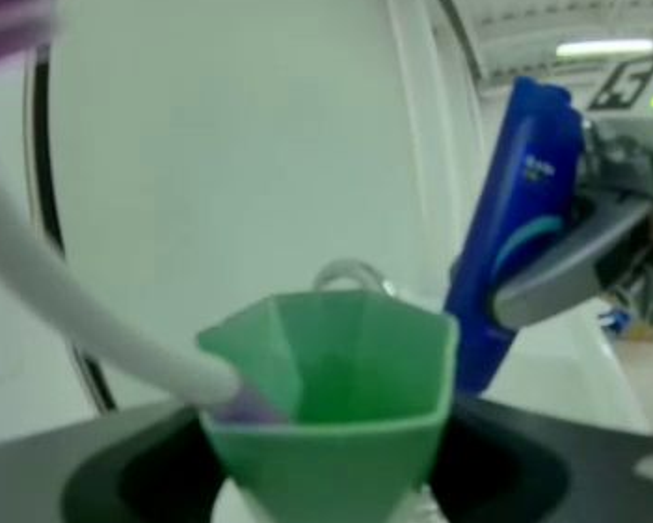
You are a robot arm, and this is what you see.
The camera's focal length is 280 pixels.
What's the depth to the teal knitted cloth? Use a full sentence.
I don't see a teal knitted cloth.
Point to the blue tube.
[518, 226]
